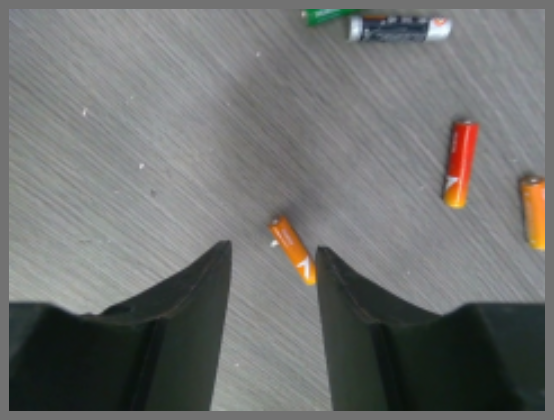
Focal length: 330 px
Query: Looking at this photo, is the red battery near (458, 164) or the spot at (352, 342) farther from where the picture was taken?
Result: the red battery near (458, 164)
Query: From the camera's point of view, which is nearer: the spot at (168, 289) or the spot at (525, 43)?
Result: the spot at (168, 289)
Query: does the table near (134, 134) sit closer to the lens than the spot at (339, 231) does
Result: yes
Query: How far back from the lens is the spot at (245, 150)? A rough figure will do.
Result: ~162 millimetres
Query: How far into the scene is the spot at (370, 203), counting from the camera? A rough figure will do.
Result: ~175 millimetres
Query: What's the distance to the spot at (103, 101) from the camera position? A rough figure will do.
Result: ~150 millimetres
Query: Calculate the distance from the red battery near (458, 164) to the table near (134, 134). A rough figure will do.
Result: ~157 millimetres
